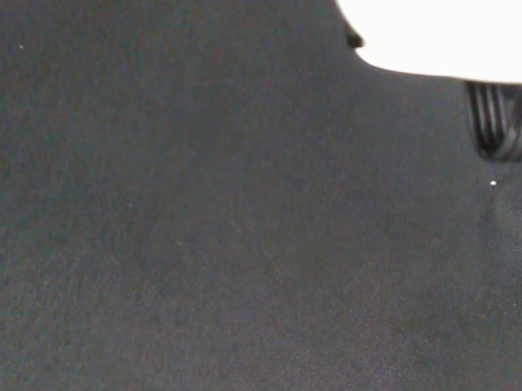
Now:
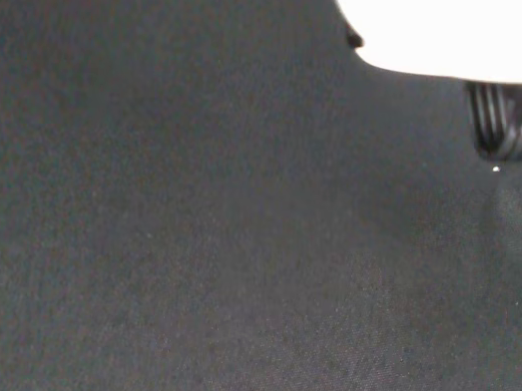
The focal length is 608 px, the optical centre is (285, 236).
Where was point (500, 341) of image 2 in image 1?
[500, 339]
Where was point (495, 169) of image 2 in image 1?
[493, 182]
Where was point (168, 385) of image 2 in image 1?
[195, 382]
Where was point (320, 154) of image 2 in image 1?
[335, 168]
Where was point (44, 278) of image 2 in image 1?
[81, 283]
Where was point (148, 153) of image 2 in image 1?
[178, 167]
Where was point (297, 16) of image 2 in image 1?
[314, 45]
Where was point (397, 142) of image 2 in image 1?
[405, 158]
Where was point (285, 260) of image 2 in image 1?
[304, 266]
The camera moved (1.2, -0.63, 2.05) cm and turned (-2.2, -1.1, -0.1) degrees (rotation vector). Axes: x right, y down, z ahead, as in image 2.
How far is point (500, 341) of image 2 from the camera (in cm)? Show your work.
Same point in image 1: (500, 339)
Lens distortion: small
Without the rotation = (500, 339) rotated by (2.2, 1.1, 0.1) degrees = (512, 316)
Parallax in y = 316 - 341 = -25 px
Pixels from centre = 316 - 236 = 80 px
Depth = (focal length * move down - pixels from centre * move ahead) / parallax = (608 * (-0.63) - 80 * 2.05) / (-25) = (-383.04 - 164) / (-25) = -547.04 / (-25) = 21.9 cm
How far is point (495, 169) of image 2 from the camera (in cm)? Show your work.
Same point in image 1: (493, 182)
Lens distortion: small
Without the rotation = (493, 182) rotated by (2.2, 1.1, 0.1) degrees = (507, 158)
Parallax in x = 507 - 495 = 12 px
Pixels from centre = 507 - 285 = 222 px
Depth = (focal length * move right - pixels from centre * move ahead) / parallax = (608 * 1.2 - 222 * 2.05) / 12 = (729.6 - 455.1) / 12 = 274.5 / 12 = 22.9 cm
